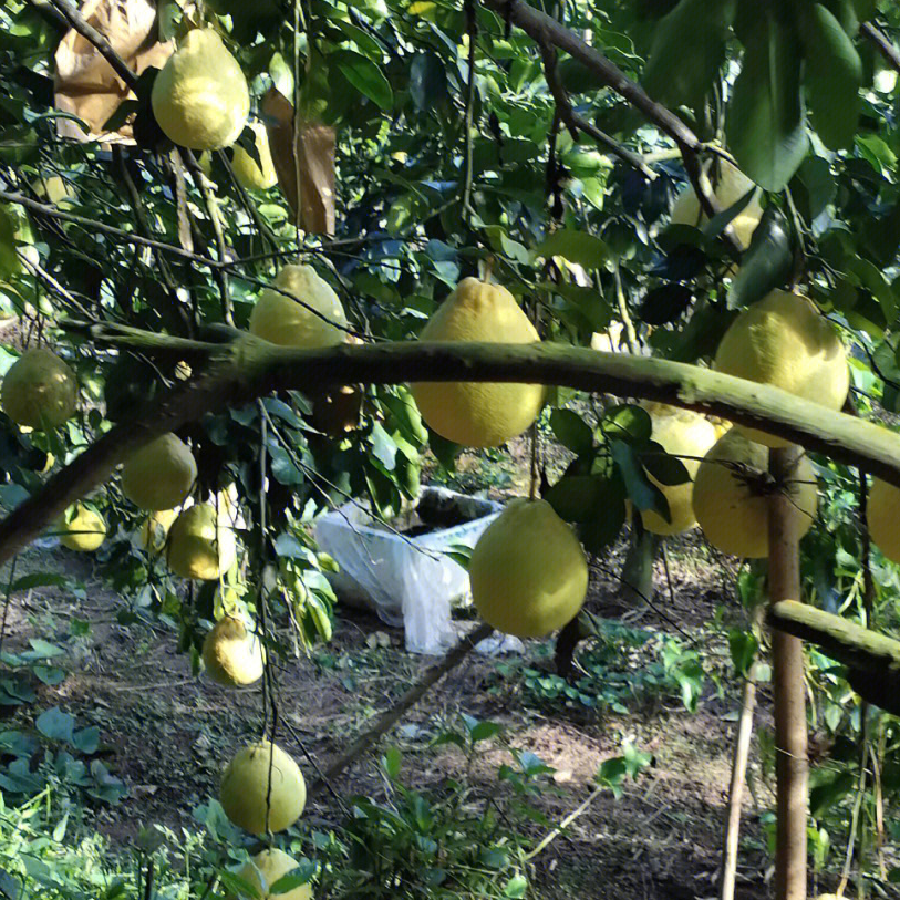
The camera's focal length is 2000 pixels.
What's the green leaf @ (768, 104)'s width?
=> 0.05 meters
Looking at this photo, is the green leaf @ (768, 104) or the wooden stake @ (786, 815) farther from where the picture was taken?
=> the wooden stake
